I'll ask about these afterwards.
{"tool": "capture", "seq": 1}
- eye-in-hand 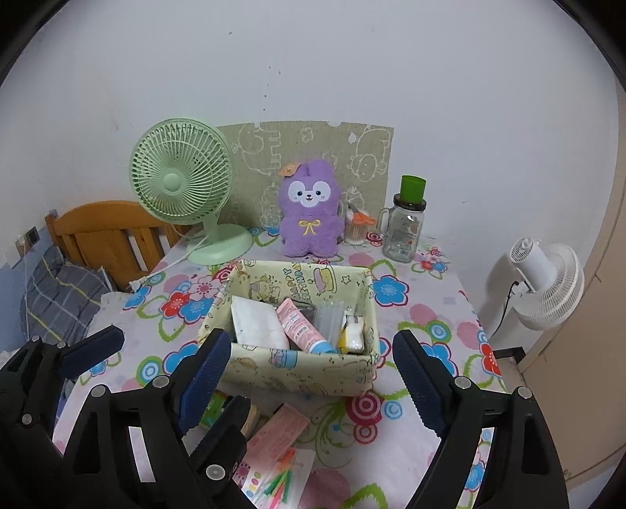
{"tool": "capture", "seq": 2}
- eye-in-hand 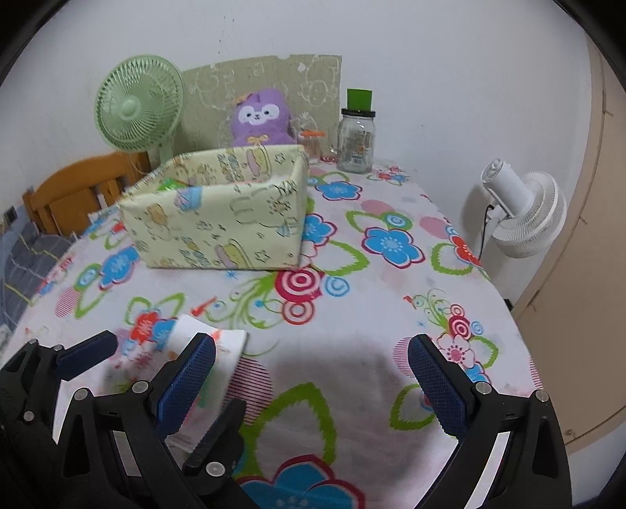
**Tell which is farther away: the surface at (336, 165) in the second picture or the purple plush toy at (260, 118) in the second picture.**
My answer is the surface at (336, 165) in the second picture.

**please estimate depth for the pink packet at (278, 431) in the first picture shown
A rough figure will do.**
It's roughly 233 mm from the lens.

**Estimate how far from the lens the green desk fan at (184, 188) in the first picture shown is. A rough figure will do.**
About 369 mm from the camera.

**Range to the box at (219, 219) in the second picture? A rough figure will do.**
It's about 207 mm away.

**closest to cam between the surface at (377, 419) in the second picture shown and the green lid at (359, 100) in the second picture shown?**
The surface at (377, 419) in the second picture shown is closest.

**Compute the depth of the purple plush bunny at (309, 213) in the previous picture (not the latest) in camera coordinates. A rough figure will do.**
Its depth is about 501 mm.

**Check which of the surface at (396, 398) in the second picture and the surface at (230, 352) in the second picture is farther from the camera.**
The surface at (230, 352) in the second picture is more distant.

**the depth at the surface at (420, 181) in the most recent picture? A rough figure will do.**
Around 633 mm.

